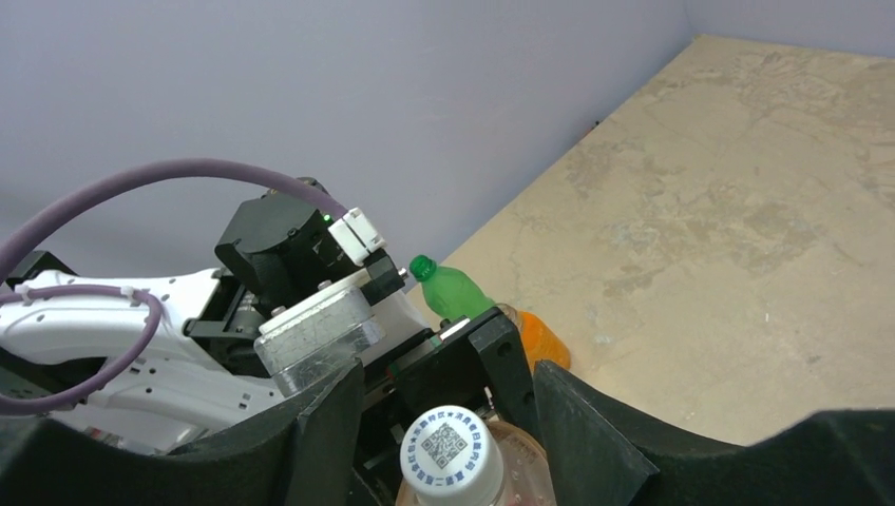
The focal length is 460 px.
In a camera coordinate system whose z axis points into the scene, would the white cap at <452, 461> sit at a lower z than the green bottle at <452, 292>?
yes

Swiping the amber-orange plastic bottle at <545, 348> toward the gripper: right or left, from the camera's view?
left

Suppose the green bottle at <452, 292> and the white cap at <452, 461> were aligned directly in front of the lens, one behind the other. Which would hide the other, the green bottle at <452, 292> or the white cap at <452, 461>?
the white cap

